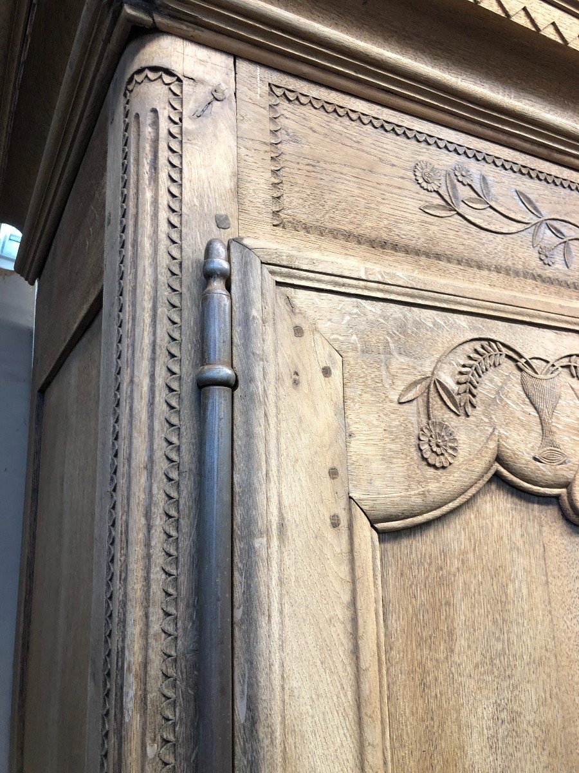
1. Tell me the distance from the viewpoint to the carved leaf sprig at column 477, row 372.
~990 mm.
